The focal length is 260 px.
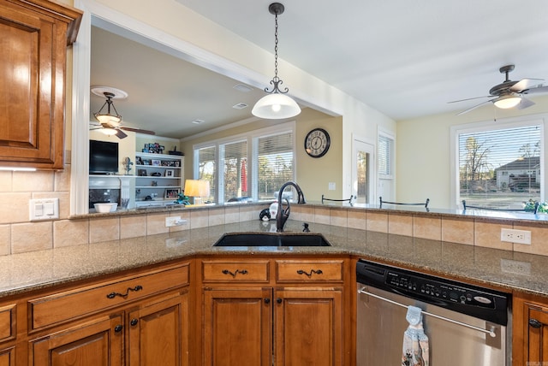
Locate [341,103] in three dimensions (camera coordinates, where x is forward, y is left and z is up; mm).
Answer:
(3830, -996, 1186)

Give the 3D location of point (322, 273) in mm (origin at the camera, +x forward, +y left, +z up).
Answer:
(1472, -275, -514)

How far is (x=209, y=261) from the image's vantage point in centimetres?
146

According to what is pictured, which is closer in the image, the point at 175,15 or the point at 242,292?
the point at 242,292

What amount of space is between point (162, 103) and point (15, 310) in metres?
3.87

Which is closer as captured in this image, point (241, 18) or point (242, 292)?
point (242, 292)

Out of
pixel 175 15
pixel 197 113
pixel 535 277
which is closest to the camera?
pixel 535 277

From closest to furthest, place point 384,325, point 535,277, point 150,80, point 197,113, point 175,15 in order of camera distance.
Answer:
1. point 535,277
2. point 384,325
3. point 175,15
4. point 150,80
5. point 197,113

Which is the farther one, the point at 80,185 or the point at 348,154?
the point at 348,154

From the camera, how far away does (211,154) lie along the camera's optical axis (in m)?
6.41

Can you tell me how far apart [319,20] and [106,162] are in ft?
16.2

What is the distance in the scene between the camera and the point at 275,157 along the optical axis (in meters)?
4.80

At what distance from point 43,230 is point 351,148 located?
3671 millimetres

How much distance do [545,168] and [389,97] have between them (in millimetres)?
2540

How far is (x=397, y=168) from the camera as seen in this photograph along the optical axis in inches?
217

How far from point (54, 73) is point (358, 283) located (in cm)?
184

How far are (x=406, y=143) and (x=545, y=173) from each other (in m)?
2.11

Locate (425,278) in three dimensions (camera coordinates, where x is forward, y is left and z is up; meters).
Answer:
(1.19, -0.70, -0.44)

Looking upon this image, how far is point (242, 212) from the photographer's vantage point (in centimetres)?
238

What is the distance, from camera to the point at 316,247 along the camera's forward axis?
155cm

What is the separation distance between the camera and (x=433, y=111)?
4805 millimetres

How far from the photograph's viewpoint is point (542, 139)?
394 centimetres

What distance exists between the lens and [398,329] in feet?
4.17
